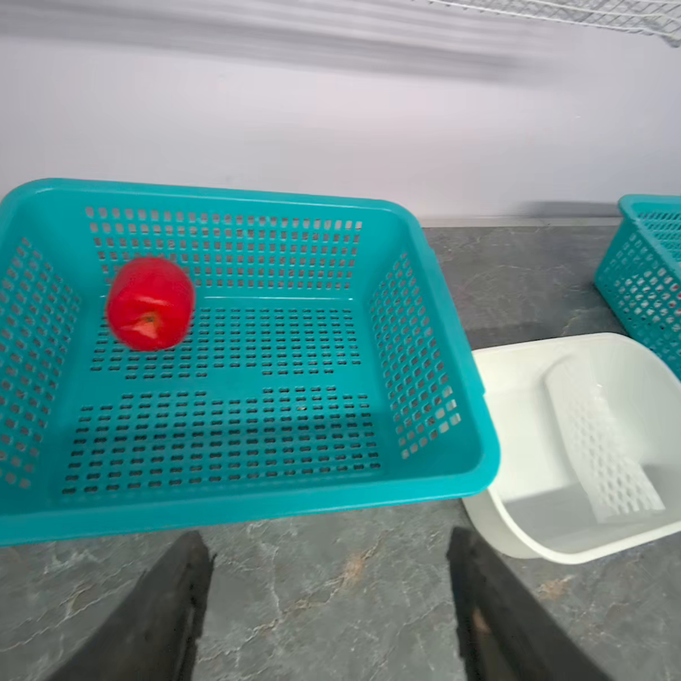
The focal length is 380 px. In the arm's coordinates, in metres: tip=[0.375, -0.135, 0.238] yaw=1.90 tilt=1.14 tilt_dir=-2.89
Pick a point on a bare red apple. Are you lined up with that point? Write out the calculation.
Bare red apple: at (151, 303)
Where the gripper would land if lowered straight down: (265, 618)
Gap right in the image ≈ -0.116 m
Gap up in the image ≈ 0.194 m
Image right, in the arm's axes = (cos(yaw), sin(yaw)) = (cos(1.90), sin(1.90)) = (-0.323, 0.946)
Image up, in the arm's axes = (-sin(yaw), cos(yaw)) = (-0.946, -0.323)
Move = gap right * image right + gap up * image up = -0.116 * (-0.323, 0.946) + 0.194 * (-0.946, -0.323) = (-0.146, -0.172) m
Target = tip + move = (0.375, -0.135) + (-0.146, -0.172) = (0.229, -0.307) m
Length of the move = sqrt((-0.146)^2 + (-0.172)^2) = 0.226 m
Lined up (within 0.02 m)? 0.226 >= 0.02, so no
